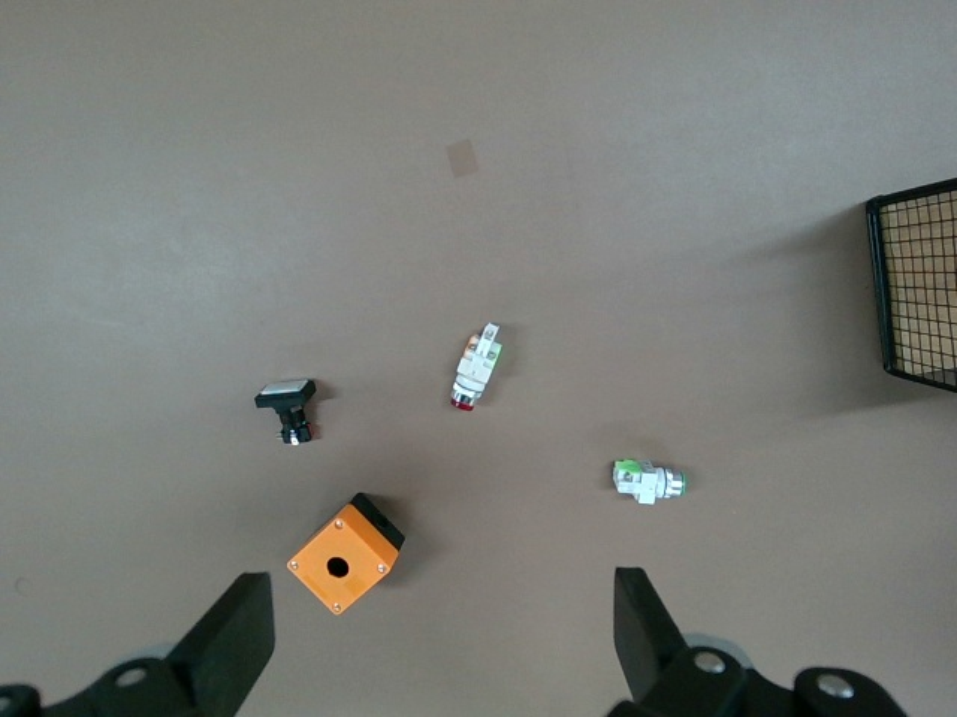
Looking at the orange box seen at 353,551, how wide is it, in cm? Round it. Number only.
10
